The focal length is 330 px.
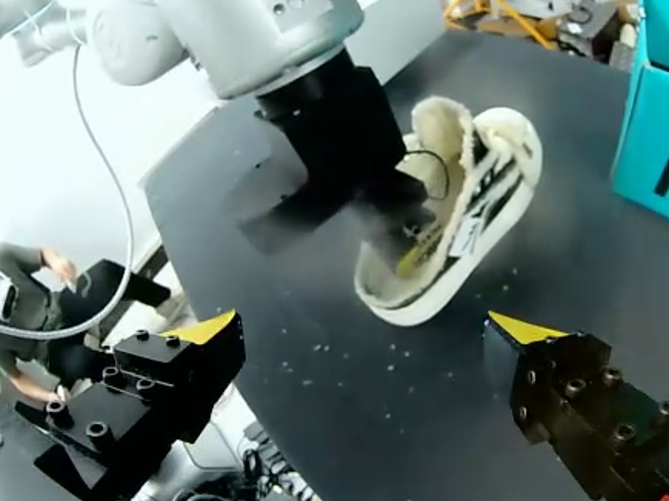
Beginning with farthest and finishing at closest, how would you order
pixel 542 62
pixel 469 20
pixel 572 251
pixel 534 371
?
pixel 469 20, pixel 542 62, pixel 572 251, pixel 534 371

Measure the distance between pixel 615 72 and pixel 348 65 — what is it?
0.48 meters

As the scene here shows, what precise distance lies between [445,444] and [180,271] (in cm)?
41.8

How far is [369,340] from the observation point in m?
0.29

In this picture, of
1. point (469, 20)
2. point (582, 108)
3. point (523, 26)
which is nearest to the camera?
point (582, 108)

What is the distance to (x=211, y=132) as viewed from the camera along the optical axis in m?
0.66

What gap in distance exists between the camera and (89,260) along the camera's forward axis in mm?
1411

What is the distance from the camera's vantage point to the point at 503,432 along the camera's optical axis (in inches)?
7.99

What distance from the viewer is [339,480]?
0.771 feet

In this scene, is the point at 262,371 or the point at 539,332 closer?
the point at 539,332

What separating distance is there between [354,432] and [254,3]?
0.31 m

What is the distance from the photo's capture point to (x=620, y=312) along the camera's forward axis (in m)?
0.20

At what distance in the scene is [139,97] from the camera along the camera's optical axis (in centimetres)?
119.0

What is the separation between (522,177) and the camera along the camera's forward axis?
0.26 metres

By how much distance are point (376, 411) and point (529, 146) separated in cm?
28.2

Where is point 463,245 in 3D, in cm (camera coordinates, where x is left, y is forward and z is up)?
(-10.1, 24.2, 0.3)

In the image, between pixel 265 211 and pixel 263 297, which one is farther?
pixel 263 297

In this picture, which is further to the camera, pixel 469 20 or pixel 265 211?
pixel 469 20

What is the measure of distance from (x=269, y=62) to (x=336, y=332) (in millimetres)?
249

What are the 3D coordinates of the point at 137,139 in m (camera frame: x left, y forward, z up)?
(0.965, 1.294, 0.494)

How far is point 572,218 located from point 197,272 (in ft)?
1.55

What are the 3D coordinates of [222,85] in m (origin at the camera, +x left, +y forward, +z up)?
(0.057, 0.137, 0.078)

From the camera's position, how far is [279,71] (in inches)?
5.07
